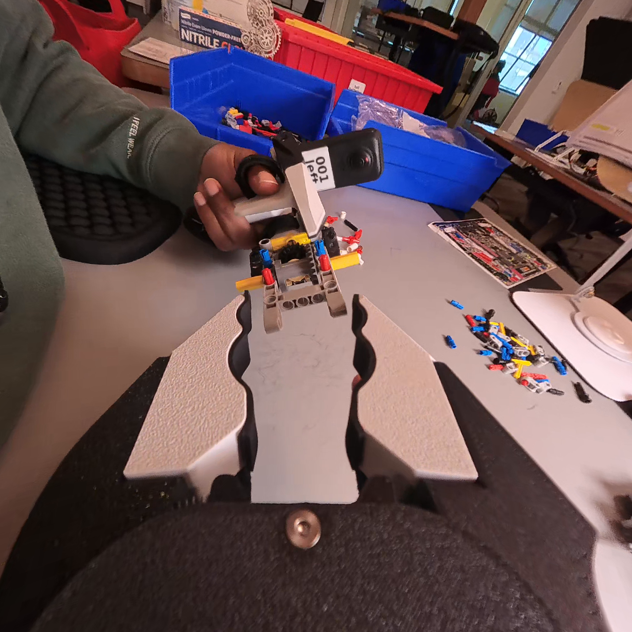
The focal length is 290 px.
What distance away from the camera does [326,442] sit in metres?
0.199

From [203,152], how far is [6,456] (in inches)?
10.49

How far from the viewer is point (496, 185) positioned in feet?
11.810

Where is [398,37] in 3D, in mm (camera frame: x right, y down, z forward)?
(822, -2779, 3039)

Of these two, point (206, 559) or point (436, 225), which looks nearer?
point (206, 559)

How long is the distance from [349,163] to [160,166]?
0.600ft

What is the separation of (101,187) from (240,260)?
0.510 feet

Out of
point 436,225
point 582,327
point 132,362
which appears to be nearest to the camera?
point 132,362

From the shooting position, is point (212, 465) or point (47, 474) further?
point (47, 474)

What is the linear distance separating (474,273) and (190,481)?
0.465 meters

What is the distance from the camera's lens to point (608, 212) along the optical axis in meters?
1.427

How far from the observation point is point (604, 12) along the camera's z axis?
3.521 metres

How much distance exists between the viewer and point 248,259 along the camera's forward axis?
309 mm

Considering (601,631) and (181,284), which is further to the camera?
(181,284)

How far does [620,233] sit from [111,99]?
222.8cm

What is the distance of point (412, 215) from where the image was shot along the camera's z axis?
1.713ft

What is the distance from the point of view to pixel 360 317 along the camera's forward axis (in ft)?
0.405

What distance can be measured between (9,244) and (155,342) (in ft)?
0.338

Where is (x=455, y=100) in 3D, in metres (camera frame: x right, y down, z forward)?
(1.771, -2.745, 3.890)

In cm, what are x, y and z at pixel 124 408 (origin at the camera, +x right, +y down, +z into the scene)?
(-4.9, 2.4, 7.3)

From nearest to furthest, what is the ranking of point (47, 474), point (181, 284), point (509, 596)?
1. point (509, 596)
2. point (47, 474)
3. point (181, 284)

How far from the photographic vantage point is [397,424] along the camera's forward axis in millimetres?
72

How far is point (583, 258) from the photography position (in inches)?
98.93
